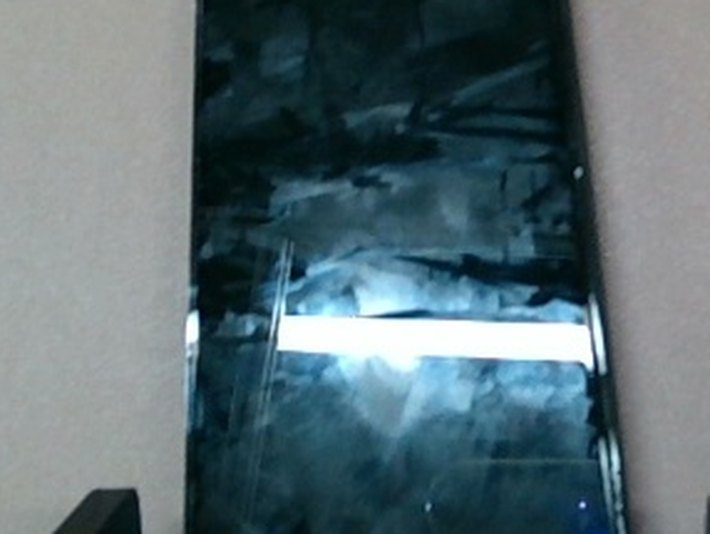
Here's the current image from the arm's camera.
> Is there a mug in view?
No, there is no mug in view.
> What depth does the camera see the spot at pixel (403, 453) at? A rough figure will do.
16 centimetres
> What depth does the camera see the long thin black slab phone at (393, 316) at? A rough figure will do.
17 centimetres
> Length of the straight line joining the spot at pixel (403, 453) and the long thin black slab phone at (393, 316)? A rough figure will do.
2 centimetres
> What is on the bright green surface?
The surface isn't green; it's a pale pinkish-beige, with a dark glossy phone-like slab on it.
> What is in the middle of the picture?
A dark, smudged phone
